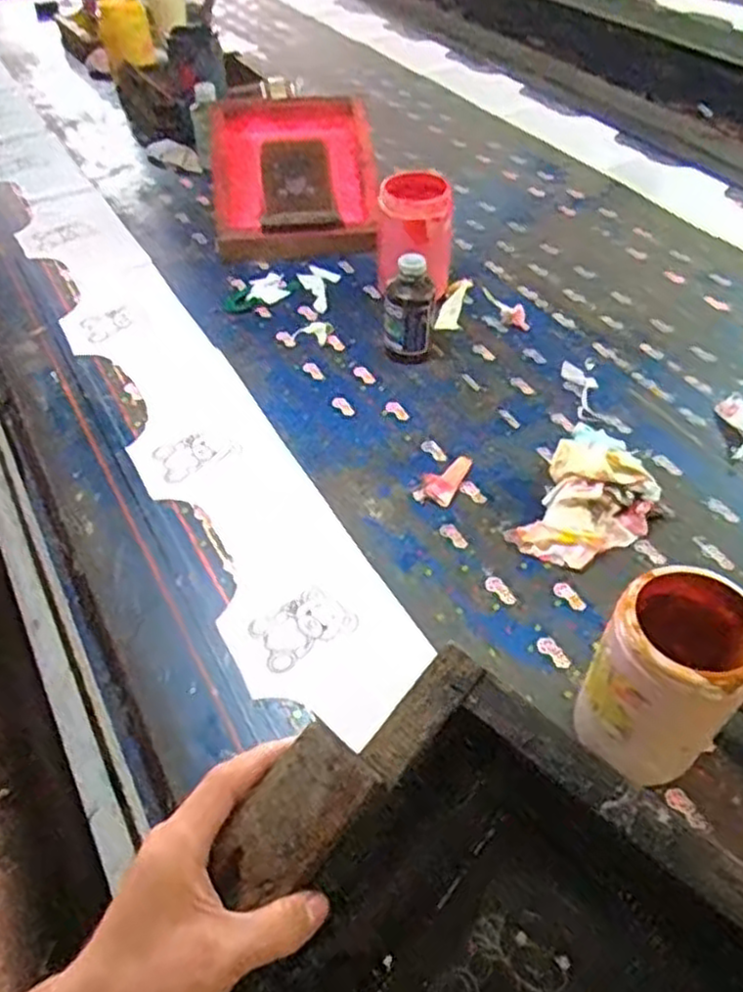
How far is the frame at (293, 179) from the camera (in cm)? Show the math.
Endpoints: (211, 177), (377, 177)
True span ≈ 25.1 cm
Span in pixels = 377 - 211 = 166 px
Focal length ≈ 740 px
Depth = focal length × true span / span in pixels = 740 × 25.1 / 166 = 111.9 cm
